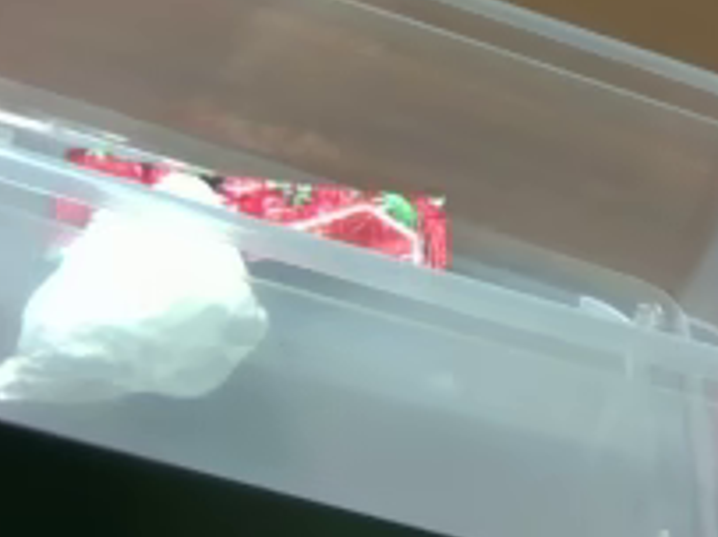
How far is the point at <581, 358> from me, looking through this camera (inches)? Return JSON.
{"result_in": 10.2}
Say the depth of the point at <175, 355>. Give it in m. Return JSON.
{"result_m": 0.278}
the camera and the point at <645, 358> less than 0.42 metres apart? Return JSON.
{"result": true}
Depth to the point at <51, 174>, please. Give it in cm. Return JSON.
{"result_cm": 25.5}
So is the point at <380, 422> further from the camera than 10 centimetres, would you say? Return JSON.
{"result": true}
